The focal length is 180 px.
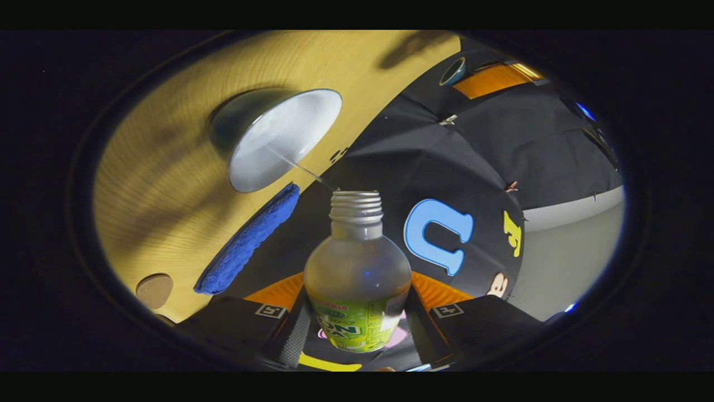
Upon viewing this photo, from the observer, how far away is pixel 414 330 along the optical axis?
0.087 meters

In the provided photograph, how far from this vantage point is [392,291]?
90mm

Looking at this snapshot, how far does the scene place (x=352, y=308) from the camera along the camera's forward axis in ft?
0.286

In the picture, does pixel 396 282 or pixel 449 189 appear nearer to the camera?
pixel 396 282

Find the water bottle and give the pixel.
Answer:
(357,278)

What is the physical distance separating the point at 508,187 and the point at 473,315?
0.905 metres

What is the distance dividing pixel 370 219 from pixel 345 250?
0.89 inches

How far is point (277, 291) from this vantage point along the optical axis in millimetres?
102

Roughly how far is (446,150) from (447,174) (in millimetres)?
117

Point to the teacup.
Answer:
[275, 137]

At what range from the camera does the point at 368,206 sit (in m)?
0.095

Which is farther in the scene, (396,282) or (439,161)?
(439,161)

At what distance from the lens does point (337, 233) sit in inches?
3.94

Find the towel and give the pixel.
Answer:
[247,239]

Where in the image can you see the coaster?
[155,290]

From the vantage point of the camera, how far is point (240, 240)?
0.253m

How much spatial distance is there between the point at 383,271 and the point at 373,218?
0.033 meters

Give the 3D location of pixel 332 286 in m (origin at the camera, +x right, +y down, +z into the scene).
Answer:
(-0.010, 0.040, 0.089)

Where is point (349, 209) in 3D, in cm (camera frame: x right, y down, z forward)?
(-0.2, -0.5, 9.5)

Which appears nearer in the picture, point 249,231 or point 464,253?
point 249,231

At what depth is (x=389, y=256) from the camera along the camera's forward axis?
98 mm
